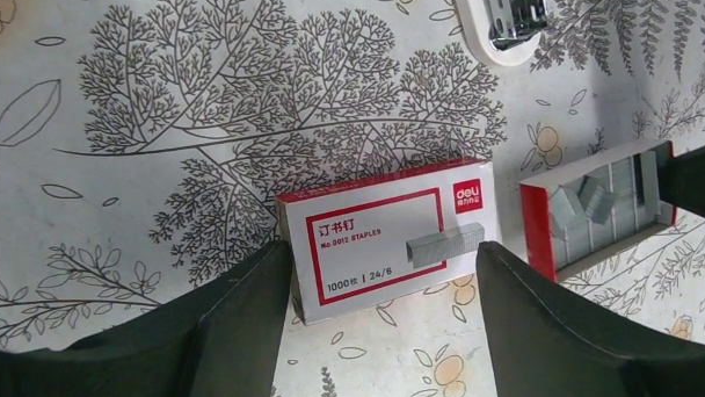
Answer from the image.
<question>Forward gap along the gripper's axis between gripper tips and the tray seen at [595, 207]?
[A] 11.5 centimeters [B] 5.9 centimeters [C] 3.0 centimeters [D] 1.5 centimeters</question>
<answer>C</answer>
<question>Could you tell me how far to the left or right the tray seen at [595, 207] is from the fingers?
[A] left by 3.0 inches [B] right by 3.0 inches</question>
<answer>B</answer>
